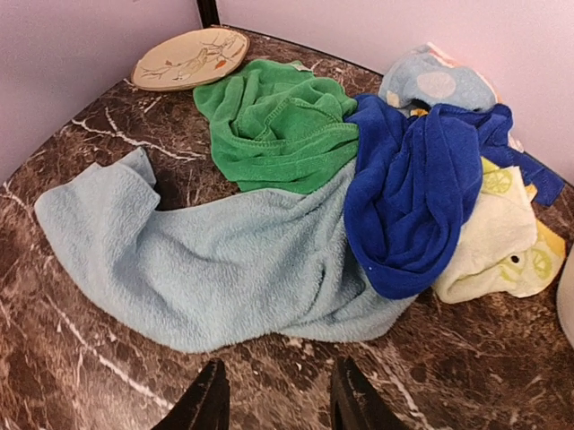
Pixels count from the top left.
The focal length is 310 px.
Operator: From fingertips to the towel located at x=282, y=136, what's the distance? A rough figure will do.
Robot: 26 centimetres
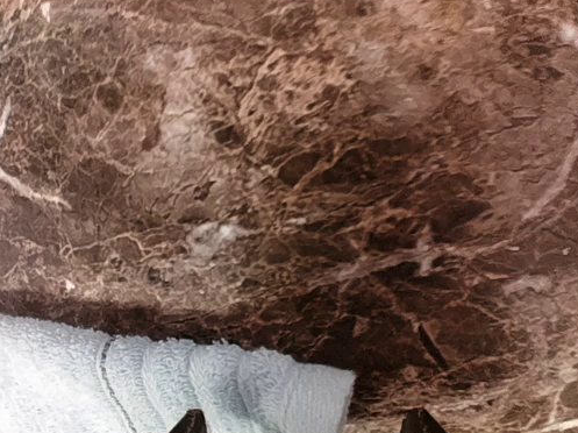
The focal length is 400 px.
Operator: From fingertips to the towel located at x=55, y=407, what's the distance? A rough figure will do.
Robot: 10 centimetres
